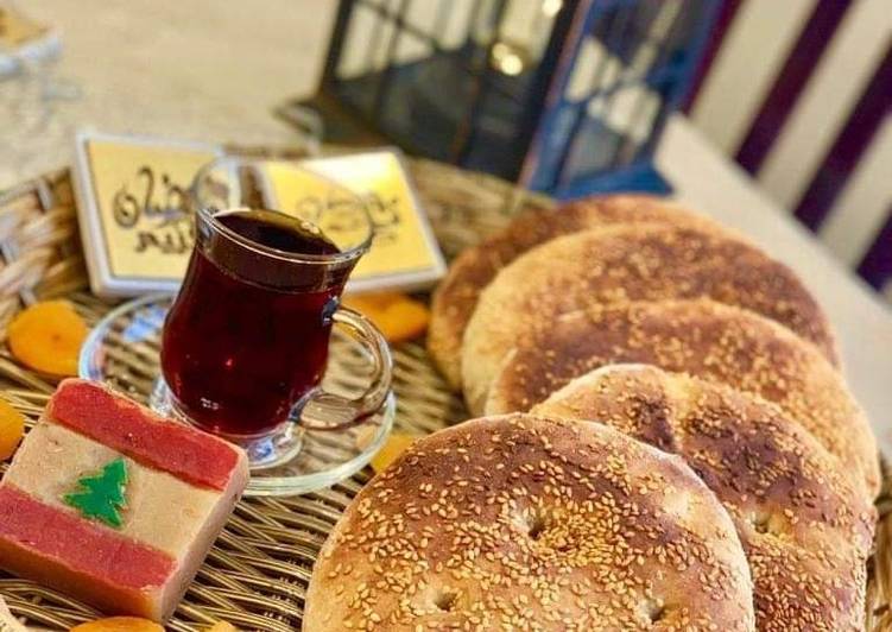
How long does the glass saucer measure from end to end? [inches]
about 4.1 in

real length of the tea glass? [inches]
about 3.8 in

how wide would u say the tea glass is
[inches]
about 2.5 in

What's the distance from my viewpoint to the round flatbread loaf at [700, 356]? [inches]
about 22.4 in

I'd like to know which is nearer the camera: the dried apricot at [392, 314] or the tea glass.
the tea glass

